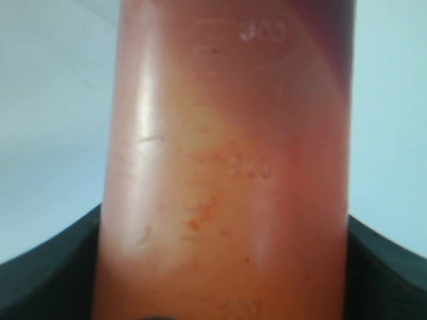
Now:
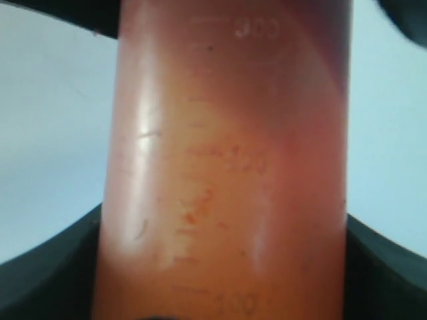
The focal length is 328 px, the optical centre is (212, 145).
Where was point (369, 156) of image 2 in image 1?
[371, 157]
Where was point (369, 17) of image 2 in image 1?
[381, 17]
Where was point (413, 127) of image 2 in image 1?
[418, 130]
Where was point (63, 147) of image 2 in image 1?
[66, 135]
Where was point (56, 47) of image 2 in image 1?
[63, 35]
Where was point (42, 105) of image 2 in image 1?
[46, 92]
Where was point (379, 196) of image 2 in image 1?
[379, 198]
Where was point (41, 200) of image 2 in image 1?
[42, 187]
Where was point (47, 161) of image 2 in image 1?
[50, 148]
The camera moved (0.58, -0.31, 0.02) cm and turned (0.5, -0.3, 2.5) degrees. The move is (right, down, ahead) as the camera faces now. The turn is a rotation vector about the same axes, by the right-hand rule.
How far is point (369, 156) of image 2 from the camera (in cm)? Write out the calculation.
In image 1: (371, 157)
Lens distortion: small
Without the rotation = (371, 157) rotated by (-0.5, 0.3, -2.5) degrees = (374, 153)
Disparity in x = 374 - 369 = 5 px, too small to triangulate
Depth by eye ~ 38.9 cm
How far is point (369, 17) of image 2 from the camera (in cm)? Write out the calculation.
In image 1: (381, 17)
Lens distortion: small
Without the rotation = (381, 17) rotated by (-0.5, 0.3, -2.5) degrees = (377, 13)
Disparity in x = 377 - 369 = 8 px, too small to triangulate
Depth by eye ~ 25.3 cm
